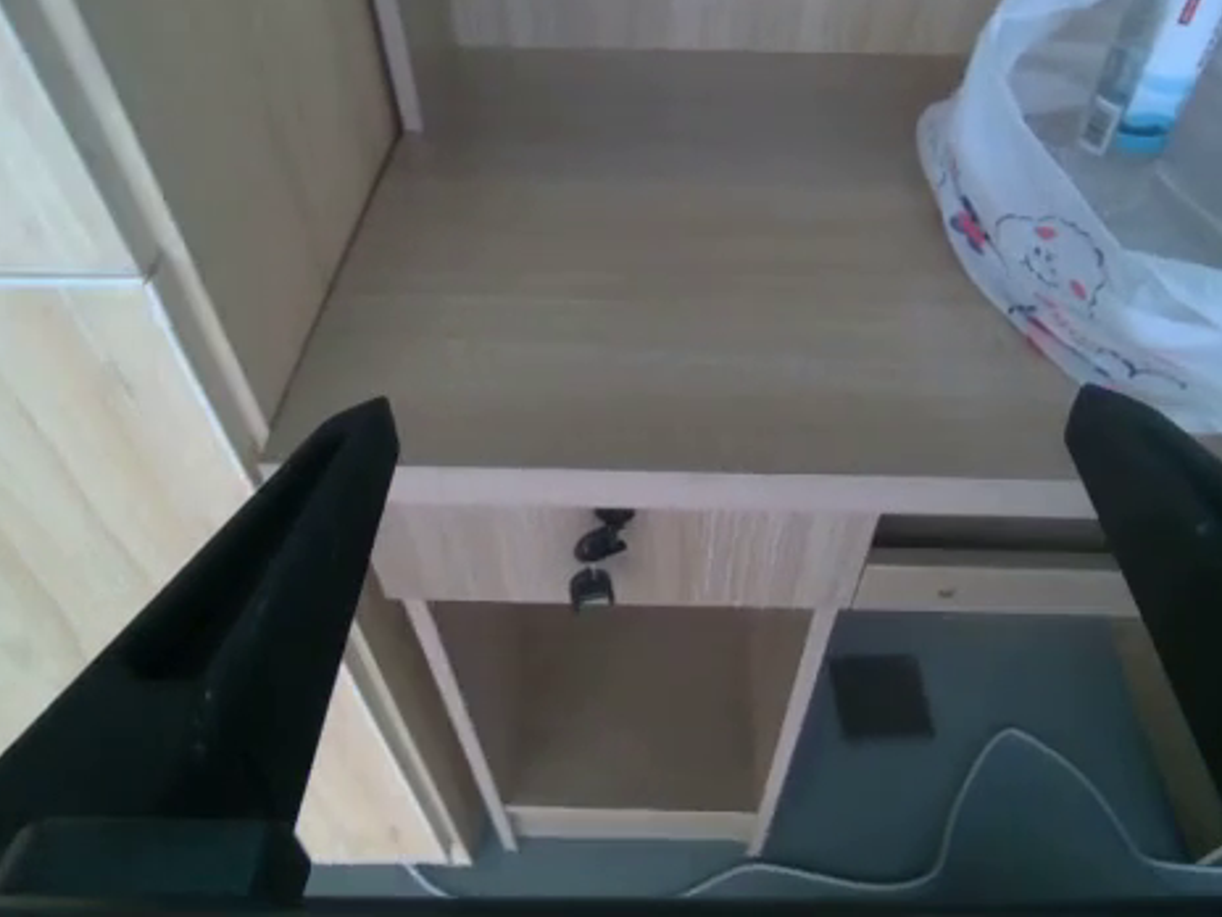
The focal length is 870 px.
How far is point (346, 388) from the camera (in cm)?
46.6
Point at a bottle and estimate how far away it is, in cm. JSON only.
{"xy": [1178, 6], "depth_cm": 48.4}
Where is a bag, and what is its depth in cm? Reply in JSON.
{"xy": [1165, 267], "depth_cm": 40.1}
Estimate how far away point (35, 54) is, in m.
0.283
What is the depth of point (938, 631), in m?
1.204
